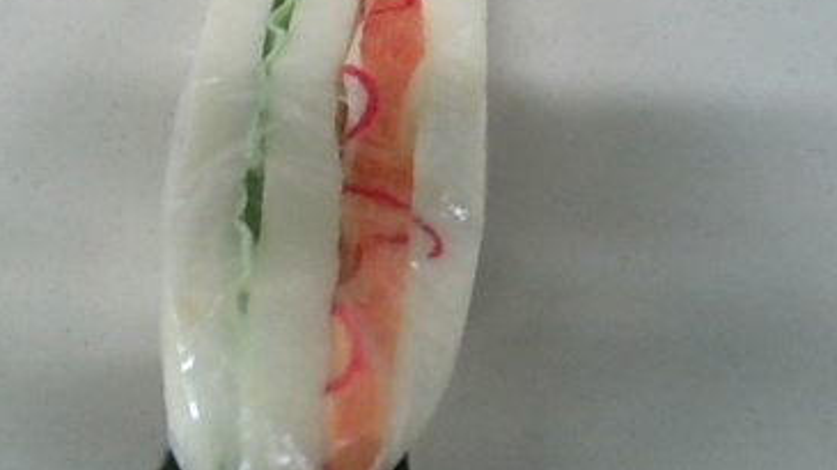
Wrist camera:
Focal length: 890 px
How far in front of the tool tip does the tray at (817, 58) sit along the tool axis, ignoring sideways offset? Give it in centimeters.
5.0 cm forward.
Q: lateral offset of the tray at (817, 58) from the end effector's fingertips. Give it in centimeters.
11.5 cm right.
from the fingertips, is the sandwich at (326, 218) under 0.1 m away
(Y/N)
Y.
